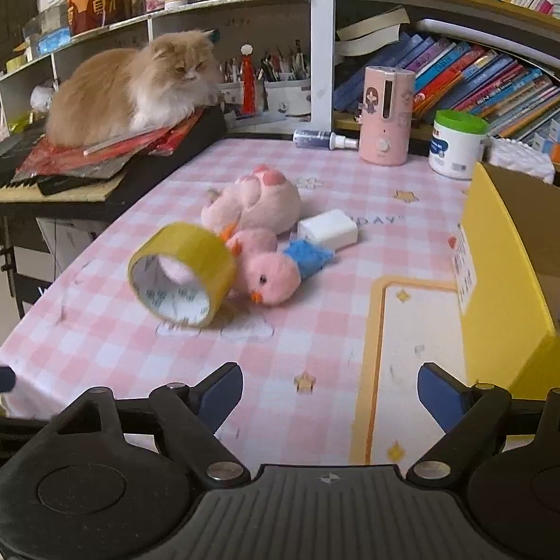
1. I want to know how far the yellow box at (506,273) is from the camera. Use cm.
20.9
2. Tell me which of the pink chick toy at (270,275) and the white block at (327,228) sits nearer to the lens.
pink chick toy
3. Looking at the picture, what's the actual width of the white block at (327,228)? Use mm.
56
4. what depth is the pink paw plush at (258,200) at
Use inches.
13.6
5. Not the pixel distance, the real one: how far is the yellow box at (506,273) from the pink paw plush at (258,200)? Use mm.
243
